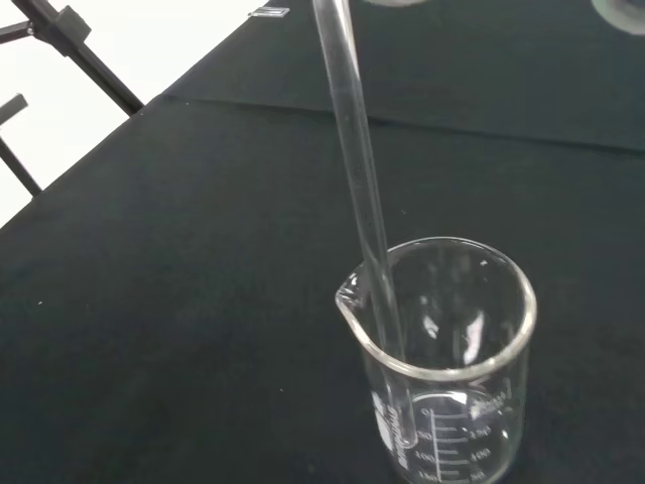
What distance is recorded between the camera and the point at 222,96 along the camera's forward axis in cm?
56.9

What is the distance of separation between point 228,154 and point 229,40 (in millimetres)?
216

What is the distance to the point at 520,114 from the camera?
46.5cm

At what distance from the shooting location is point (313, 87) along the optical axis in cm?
55.1

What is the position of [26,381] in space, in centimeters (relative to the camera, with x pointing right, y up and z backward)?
(-17.2, -8.0, -35.8)

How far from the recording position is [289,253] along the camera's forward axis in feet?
1.31

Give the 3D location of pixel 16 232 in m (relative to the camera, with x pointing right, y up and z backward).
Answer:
(-0.233, 0.008, -0.468)

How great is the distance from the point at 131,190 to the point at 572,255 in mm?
323

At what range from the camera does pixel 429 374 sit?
20.5 centimetres

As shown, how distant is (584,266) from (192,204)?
0.882 ft

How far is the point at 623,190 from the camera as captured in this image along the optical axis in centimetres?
38.7

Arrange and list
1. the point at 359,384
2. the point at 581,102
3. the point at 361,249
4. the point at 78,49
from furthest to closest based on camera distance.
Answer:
the point at 78,49
the point at 581,102
the point at 361,249
the point at 359,384

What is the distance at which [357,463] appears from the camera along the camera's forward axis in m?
0.29

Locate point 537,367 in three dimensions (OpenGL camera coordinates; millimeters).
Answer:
(105, -62, -306)

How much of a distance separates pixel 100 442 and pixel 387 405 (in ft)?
0.55

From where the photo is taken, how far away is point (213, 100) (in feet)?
1.86

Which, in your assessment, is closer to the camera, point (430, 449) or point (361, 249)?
point (430, 449)

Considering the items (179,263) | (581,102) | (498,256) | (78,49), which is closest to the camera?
(498,256)

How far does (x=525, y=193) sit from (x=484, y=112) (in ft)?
0.33

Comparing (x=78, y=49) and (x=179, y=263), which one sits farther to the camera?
(x=78, y=49)

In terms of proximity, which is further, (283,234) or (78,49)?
(78,49)

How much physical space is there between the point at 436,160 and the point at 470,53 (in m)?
0.16

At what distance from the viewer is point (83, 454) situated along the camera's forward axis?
0.32 meters
